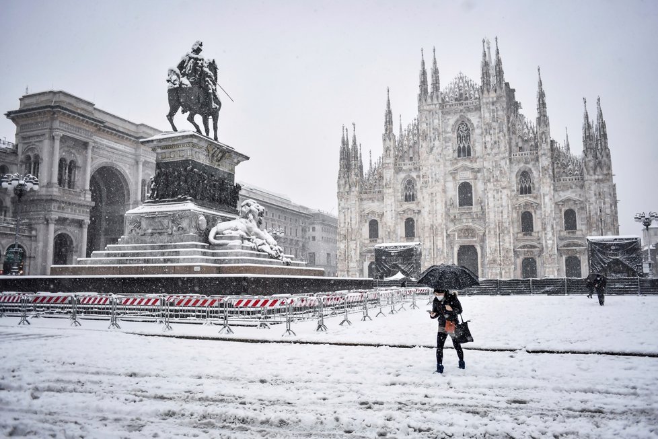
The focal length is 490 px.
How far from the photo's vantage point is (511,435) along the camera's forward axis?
14.7ft

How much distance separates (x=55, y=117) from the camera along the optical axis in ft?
124

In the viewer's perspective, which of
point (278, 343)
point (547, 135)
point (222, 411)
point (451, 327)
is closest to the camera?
point (222, 411)

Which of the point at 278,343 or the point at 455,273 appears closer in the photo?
the point at 455,273

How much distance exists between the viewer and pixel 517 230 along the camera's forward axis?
149ft

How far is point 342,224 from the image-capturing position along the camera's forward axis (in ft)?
168

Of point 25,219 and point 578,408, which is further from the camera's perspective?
point 25,219

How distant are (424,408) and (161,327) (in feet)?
28.0

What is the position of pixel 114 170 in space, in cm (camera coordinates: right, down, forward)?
(-1959, -452, 4462)

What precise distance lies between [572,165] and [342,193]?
2227 cm

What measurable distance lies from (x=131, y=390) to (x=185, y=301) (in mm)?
6424

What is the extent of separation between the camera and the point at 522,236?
4512cm

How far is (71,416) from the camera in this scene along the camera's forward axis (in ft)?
16.5

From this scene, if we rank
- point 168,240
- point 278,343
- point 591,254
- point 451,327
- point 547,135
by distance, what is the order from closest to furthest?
1. point 451,327
2. point 278,343
3. point 168,240
4. point 591,254
5. point 547,135

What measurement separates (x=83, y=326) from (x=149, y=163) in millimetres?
37728

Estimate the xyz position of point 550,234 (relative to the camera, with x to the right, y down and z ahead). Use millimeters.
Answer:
(19627, 1344, 43344)

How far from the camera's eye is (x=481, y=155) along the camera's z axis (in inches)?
1849

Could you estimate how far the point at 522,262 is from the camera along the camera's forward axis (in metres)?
45.2

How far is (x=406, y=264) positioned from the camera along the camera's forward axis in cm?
4166

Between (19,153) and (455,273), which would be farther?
(19,153)

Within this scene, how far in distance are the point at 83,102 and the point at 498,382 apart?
4284 centimetres

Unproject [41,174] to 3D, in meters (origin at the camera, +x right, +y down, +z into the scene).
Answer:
(-22.08, -3.49, 37.47)

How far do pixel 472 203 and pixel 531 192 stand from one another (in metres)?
5.34
